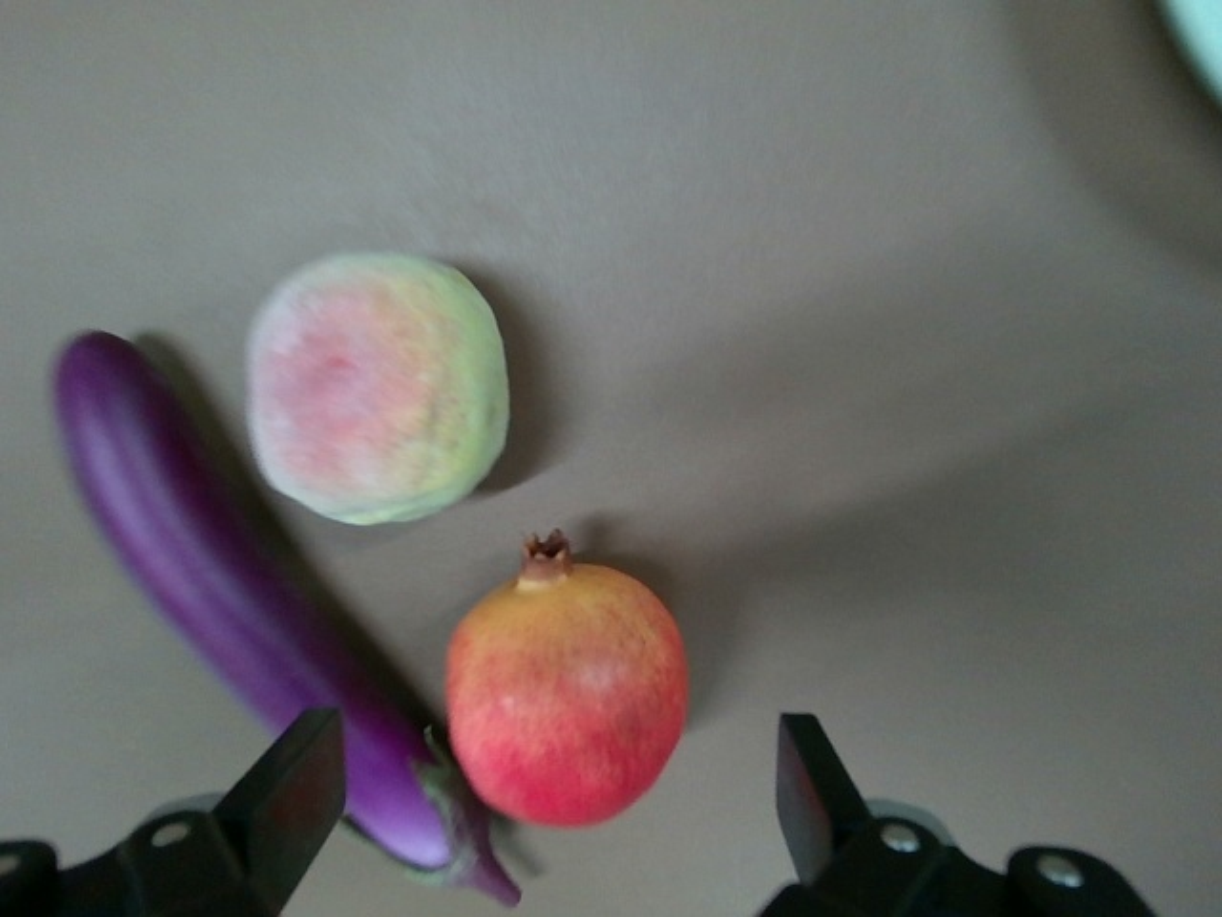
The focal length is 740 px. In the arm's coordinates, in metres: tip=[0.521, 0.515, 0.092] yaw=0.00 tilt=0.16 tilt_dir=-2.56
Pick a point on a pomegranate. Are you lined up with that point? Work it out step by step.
Pomegranate: pixel (566, 663)
Where the gripper would land: (592, 655)
Gap right in the picture ≈ -0.007 m
Gap up in the picture ≈ -0.002 m
Picture right, in the arm's axes = (cos(yaw), sin(yaw)) = (cos(0.00), sin(0.00)) = (1.000, 0.000)
Picture up, in the arm's axes = (-sin(yaw), cos(yaw)) = (0.000, 1.000)
Move = gap right × picture right + gap up × picture up = -0.007 × (1.000, 0.000) + (-0.002) × (0.000, 1.000) = (-0.007, -0.002) m
Goal = tip + move = (0.521, 0.515) + (-0.007, -0.002) = (0.514, 0.513) m
Length of the move = √((-0.007)² + (-0.002)²) = 0.007 m
Lined up (within 0.02 m)? 0.007 < 0.02, so yes
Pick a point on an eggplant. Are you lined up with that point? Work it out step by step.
Eggplant: pixel (184, 539)
Where the gripper would land: (592, 655)
Gap right in the picture ≈ -0.137 m
Gap up in the picture ≈ 0.019 m
Picture right, in the arm's axes = (cos(yaw), sin(yaw)) = (cos(0.00), sin(0.00)) = (1.000, 0.000)
Picture up, in the arm's axes = (-sin(yaw), cos(yaw)) = (0.000, 1.000)
Move = gap right × picture right + gap up × picture up = -0.137 × (1.000, 0.000) + 0.019 × (0.000, 1.000) = (-0.137, 0.019) m
Goal = tip + move = (0.521, 0.515) + (-0.137, 0.019) = (0.384, 0.534) m
Length of the move = √((-0.137)² + 0.019²) = 0.138 m
Lined up (within 0.02 m)? 0.138 ≥ 0.02, so no
